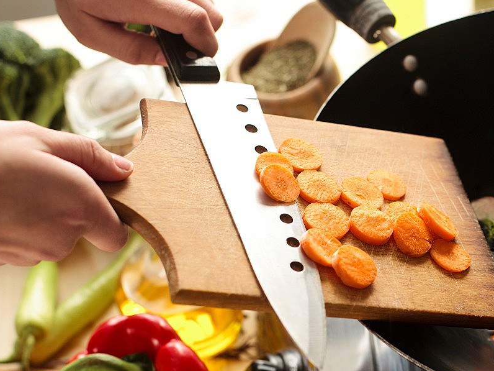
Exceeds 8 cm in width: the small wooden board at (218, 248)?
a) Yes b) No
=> a
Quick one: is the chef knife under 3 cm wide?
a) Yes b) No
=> b
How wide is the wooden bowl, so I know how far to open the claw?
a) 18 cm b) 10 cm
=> b
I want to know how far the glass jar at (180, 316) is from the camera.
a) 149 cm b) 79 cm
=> b
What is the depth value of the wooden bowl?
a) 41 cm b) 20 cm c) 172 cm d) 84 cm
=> d
